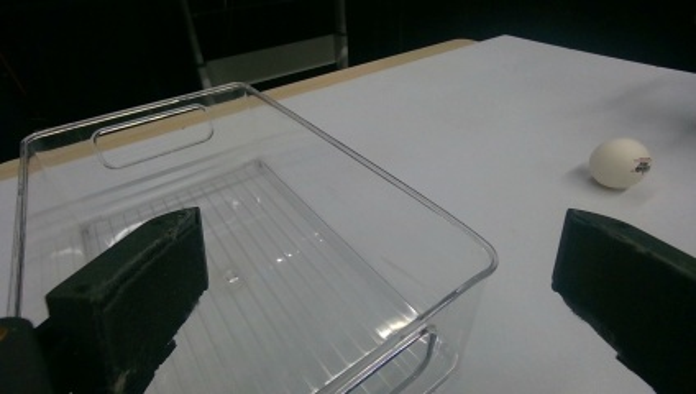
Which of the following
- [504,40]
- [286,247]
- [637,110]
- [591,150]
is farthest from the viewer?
[504,40]

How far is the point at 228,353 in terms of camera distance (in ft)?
0.645

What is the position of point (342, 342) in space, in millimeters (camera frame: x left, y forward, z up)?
(3, 199, -81)

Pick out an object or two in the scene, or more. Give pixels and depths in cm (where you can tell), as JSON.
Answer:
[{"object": "clear plastic bin", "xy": [247, 247]}, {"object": "egg", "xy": [621, 163], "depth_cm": 27.2}]

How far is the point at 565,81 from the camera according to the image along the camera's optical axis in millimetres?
489

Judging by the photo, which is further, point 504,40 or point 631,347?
point 504,40

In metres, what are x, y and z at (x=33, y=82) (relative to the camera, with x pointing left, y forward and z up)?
(0.991, 1.115, 0.361)

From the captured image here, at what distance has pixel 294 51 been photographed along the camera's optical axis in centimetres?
186.6

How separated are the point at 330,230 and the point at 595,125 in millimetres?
325

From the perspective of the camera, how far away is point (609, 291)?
7.1 centimetres

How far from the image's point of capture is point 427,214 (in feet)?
0.546

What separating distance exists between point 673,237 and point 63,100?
5.051 feet

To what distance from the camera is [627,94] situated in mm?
450

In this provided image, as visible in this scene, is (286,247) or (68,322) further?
(286,247)

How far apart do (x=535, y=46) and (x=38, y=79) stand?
140.1cm

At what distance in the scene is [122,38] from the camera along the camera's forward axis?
3.833ft

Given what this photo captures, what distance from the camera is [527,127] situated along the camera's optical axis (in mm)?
393

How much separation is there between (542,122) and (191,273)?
423 mm
